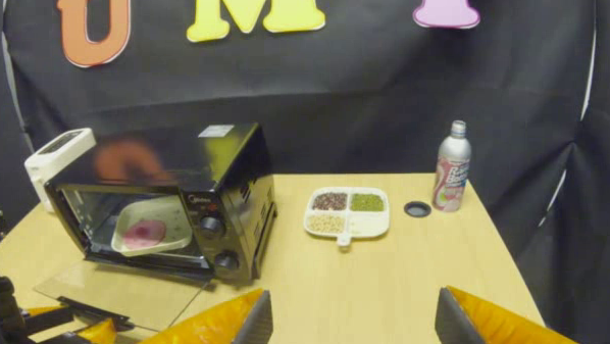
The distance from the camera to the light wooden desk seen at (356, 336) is 37.4 cm.
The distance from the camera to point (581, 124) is 69.9 cm.
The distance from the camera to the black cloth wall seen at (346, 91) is 76.8 cm.
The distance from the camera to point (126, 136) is 59.6 cm.
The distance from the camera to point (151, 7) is 71.3 cm.
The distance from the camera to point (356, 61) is 73.0 cm.
